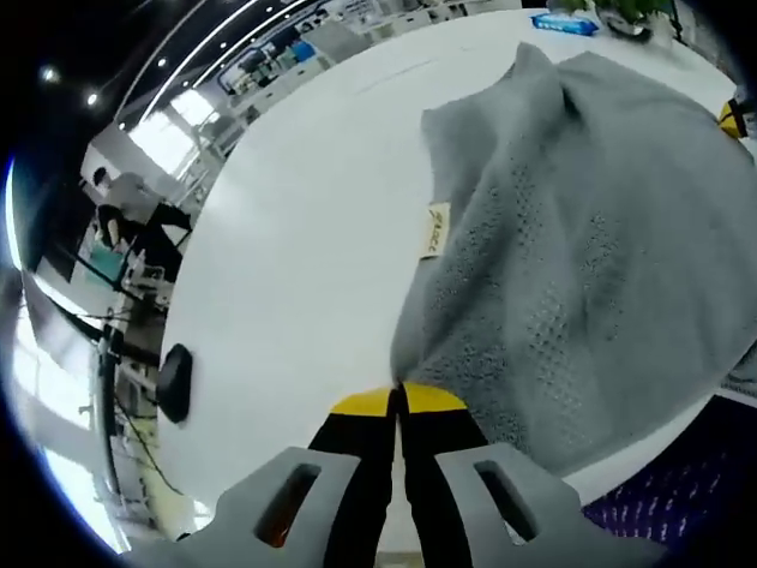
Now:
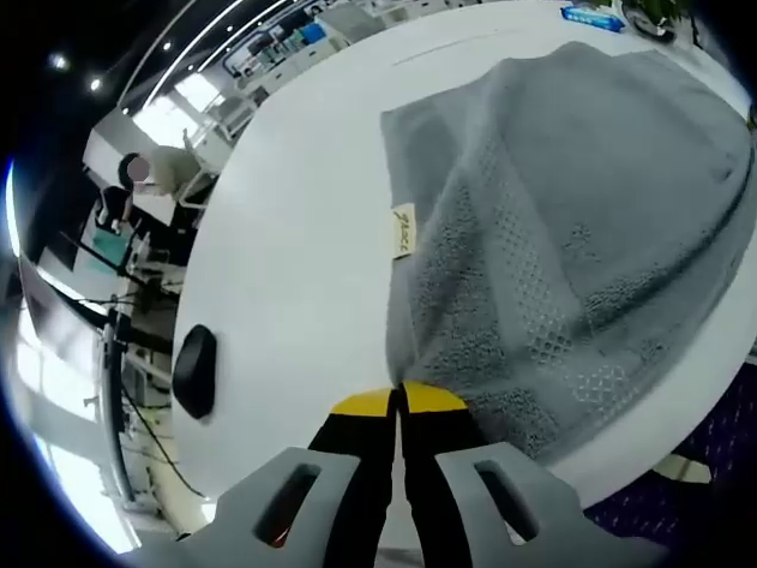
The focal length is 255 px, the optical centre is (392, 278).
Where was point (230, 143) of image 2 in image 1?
[223, 161]
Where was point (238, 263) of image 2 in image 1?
[211, 289]
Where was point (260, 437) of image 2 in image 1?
[221, 439]
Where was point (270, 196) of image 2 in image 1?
[239, 228]
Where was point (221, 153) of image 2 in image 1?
[213, 170]
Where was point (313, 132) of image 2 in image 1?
[279, 166]
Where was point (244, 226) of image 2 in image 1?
[218, 255]
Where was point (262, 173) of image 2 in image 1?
[236, 204]
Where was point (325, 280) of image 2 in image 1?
[269, 309]
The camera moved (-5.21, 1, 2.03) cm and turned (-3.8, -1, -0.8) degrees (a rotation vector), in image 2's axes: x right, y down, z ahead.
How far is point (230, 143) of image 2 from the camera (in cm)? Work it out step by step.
In image 1: (223, 161)
Lens distortion: too large to triangulate
Depth ≈ 202.8 cm
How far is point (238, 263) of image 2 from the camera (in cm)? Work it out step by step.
In image 1: (211, 289)
Lens distortion: too large to triangulate
Depth ≈ 24.8 cm
